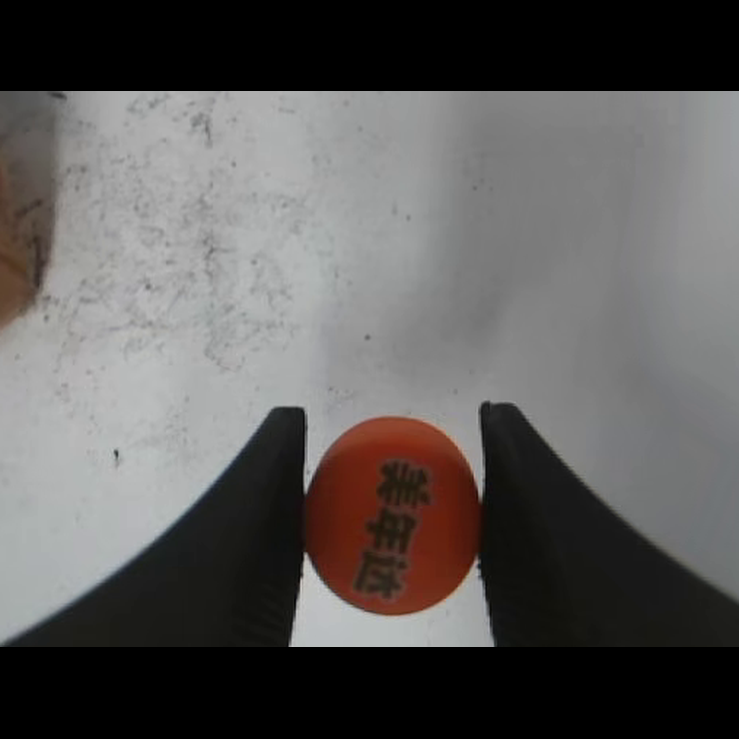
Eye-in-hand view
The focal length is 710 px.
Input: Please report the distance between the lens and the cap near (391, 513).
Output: 106 mm
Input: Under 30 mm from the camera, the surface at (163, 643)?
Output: No
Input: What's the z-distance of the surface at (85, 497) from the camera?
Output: 179 mm
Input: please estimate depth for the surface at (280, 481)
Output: 96 mm
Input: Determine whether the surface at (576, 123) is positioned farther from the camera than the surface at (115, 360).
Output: No
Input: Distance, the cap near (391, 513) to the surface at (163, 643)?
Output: 47 mm
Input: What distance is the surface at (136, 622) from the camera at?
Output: 68 mm
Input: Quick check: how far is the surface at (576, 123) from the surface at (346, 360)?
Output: 72 mm
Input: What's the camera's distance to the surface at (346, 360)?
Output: 164 mm
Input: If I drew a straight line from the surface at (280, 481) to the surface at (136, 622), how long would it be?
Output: 30 mm
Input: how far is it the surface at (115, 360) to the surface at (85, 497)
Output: 34 mm
